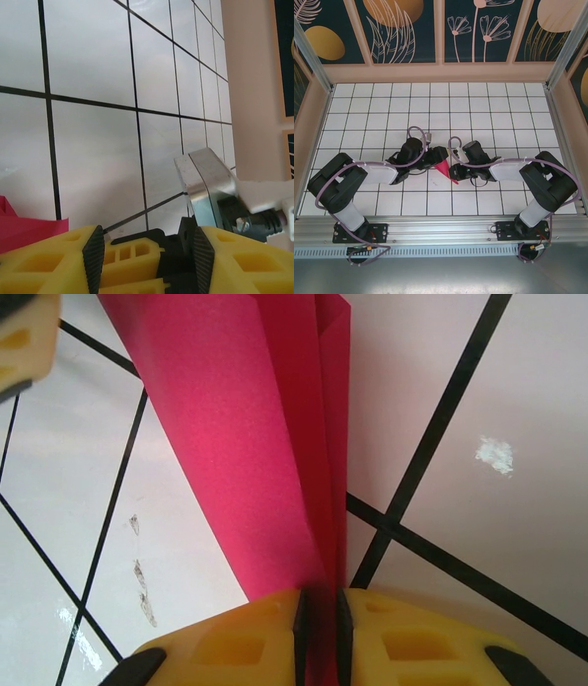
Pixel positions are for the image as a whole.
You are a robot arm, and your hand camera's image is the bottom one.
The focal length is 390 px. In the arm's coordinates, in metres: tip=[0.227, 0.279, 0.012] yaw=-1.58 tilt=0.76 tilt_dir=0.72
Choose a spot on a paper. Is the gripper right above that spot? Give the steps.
Paper: pixel (247, 421)
Where the gripper would land: (324, 607)
Offset right in the image ≈ -0.006 m
Offset up in the image ≈ 0.043 m
Image right, in the arm's axes = (cos(yaw), sin(yaw)) = (cos(-1.58), sin(-1.58)) = (-0.009, -1.000)
Image up, in the arm's axes = (-sin(yaw), cos(yaw)) = (1.000, -0.009)
Move = offset right * image right + offset up * image up = -0.006 * (-0.009, -1.000) + 0.043 * (1.000, -0.009) = (0.043, 0.006) m
Goal = tip + move = (0.227, 0.279) + (0.043, 0.006) = (0.270, 0.285) m
Length of the move = sqrt(0.043^2 + 0.006^2) = 0.043 m
Lined up (within 0.02 m)? 0.043 >= 0.02, so no
